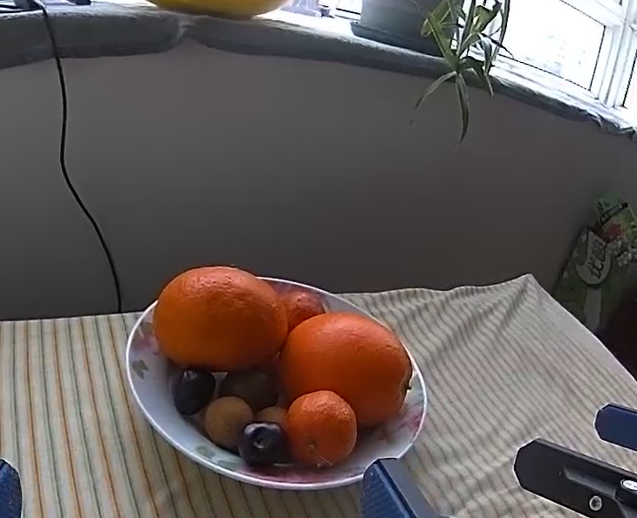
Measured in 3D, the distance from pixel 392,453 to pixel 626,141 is 32.1 in.
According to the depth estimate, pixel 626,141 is 32.1 in from the camera.
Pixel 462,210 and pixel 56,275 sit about 20.3 in from each other.
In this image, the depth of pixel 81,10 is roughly 15.6 in.
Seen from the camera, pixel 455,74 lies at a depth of 19.5 in.
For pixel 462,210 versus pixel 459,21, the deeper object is pixel 462,210.
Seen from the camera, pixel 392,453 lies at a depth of 10.4 in.
